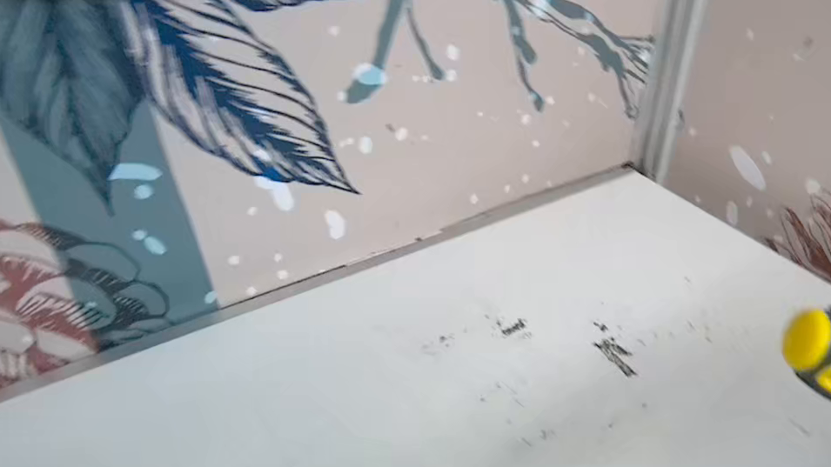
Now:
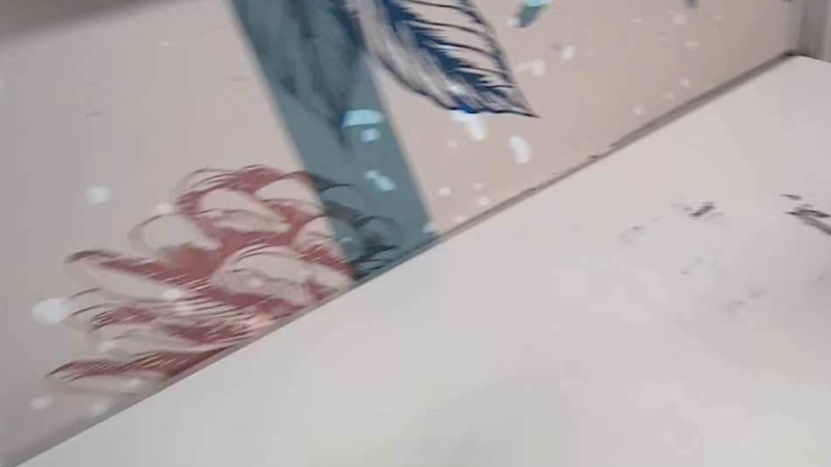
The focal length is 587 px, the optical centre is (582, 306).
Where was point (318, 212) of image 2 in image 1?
[55, 272]
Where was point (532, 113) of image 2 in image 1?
[353, 189]
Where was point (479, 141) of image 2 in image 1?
[284, 211]
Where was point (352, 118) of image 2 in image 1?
[121, 171]
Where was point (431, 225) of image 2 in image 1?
[212, 295]
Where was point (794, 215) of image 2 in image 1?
[598, 347]
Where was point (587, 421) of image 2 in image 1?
out of view
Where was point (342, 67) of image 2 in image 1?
[113, 114]
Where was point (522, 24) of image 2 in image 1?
[351, 100]
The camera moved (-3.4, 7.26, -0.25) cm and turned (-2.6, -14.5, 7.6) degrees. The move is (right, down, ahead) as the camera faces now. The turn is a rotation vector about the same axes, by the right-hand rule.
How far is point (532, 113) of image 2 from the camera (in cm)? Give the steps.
Same point in image 1: (353, 189)
Lens distortion: small, but non-square pixels can throw off triangulation
Estimated depth: about 59.5 cm
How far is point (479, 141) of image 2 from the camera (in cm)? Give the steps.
Same point in image 1: (284, 211)
Lens distortion: small, but non-square pixels can throw off triangulation
Estimated depth: about 56.9 cm
